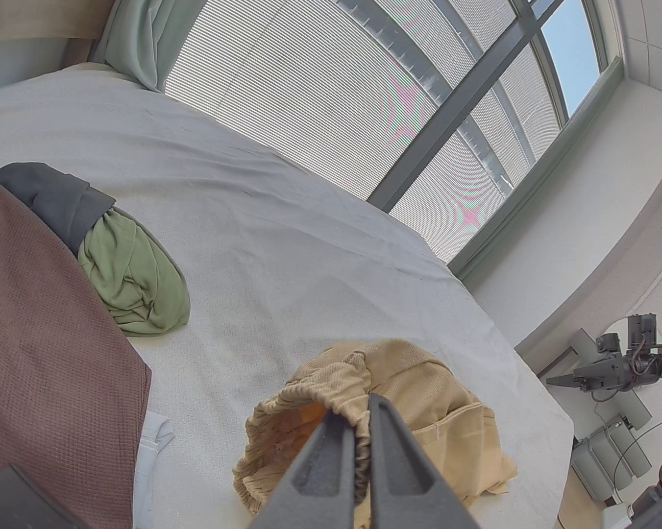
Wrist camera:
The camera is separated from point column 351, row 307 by 45 centimetres.
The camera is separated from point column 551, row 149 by 150 centimetres.
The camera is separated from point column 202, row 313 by 26 centimetres.
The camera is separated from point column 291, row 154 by 122 centimetres.
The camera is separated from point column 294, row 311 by 35 centimetres.
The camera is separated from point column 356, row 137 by 129 centimetres.
